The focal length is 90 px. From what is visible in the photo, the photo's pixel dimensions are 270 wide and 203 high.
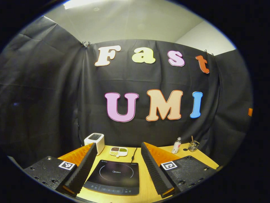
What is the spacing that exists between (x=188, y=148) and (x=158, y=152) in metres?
0.885

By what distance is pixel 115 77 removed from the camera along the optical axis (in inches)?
31.76

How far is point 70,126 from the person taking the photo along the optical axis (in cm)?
69.4

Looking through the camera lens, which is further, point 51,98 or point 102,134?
point 102,134

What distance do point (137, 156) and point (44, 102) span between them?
869 millimetres

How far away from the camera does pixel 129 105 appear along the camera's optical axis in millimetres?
793

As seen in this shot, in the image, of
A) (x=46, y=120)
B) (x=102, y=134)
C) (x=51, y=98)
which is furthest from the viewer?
(x=102, y=134)

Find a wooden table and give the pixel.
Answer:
(145,183)

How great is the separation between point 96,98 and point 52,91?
1.403ft

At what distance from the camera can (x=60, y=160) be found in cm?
5.4

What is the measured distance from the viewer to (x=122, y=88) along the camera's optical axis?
2.631ft

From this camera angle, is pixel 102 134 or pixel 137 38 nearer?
pixel 102 134

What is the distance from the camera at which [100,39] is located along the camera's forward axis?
2.753 feet

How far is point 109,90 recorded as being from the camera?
2.650 ft

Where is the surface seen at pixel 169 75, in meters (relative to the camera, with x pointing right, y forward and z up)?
(0.333, 0.783, 0.274)

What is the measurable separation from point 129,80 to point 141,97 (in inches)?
8.34

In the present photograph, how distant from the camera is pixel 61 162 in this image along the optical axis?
0.168 ft

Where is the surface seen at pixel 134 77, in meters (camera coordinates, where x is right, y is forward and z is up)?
(0.004, 0.797, 0.243)
